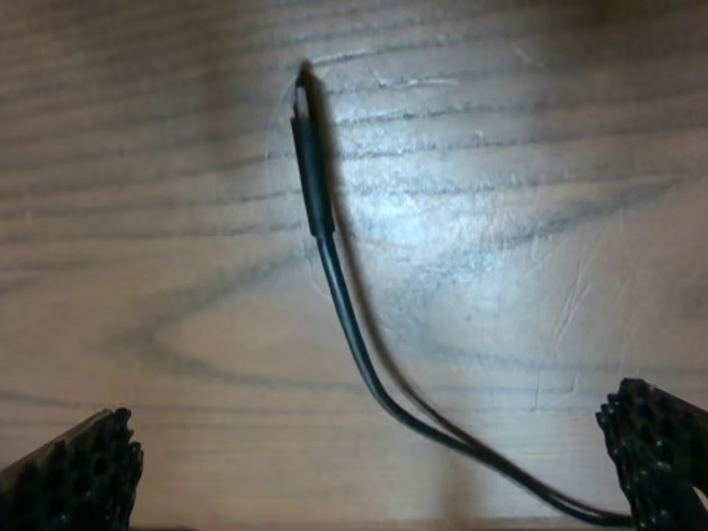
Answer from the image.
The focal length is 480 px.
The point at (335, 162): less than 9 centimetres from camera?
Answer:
no
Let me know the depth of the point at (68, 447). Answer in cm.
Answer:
7.5 centimetres
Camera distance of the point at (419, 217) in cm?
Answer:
13.1 centimetres
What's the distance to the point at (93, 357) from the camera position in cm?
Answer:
18.1 centimetres
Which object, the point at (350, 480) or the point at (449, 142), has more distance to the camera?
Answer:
the point at (350, 480)
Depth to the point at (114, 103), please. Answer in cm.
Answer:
11.8 centimetres
